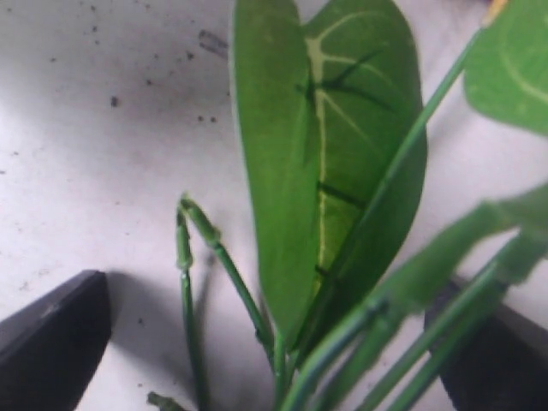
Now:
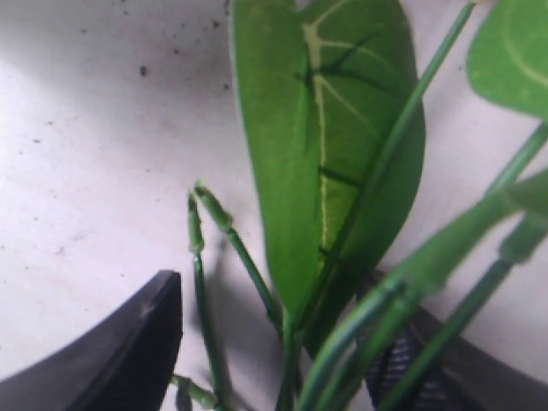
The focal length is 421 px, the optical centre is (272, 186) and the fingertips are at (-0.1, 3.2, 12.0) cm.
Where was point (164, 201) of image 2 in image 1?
[135, 234]
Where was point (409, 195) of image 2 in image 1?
[409, 216]
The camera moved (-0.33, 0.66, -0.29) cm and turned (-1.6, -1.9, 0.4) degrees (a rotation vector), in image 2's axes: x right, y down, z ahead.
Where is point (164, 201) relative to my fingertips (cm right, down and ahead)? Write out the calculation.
Same point in image 1: (135, 234)
Lens distortion: small
Corrected for the turn = (135, 234) rotated by (1.6, 1.9, -0.4) degrees = (151, 223)
Parallax in y = 223 − 201 = 22 px
Pixels from centre = 223 − 186 = 37 px
Depth = (focal length × move down − pixels from centre × move ahead) ÷ parallax = (421 × 0.66 − 37 × (-0.29)) ÷ 22 = (277.86 − (-10.73)) ÷ 22 = 288.59 ÷ 22 = 13.1 cm
Right of the camera = (x − centre x) × depth ÷ focal length = (164 − 272) × 13.1 ÷ 421 = -3.4 cm
Down from the camera = (y − centre y) × depth ÷ focal length = (201 − 186) × 13.1 ÷ 421 = 0.5 cm
From the fingertips = (right, down, depth) − fingertips = (-3.4, 0.5, 13.1) − (-0.1, 3.2, 12.0) = (-3.3, -2.7, 1.1) cm
Between the fingers? no
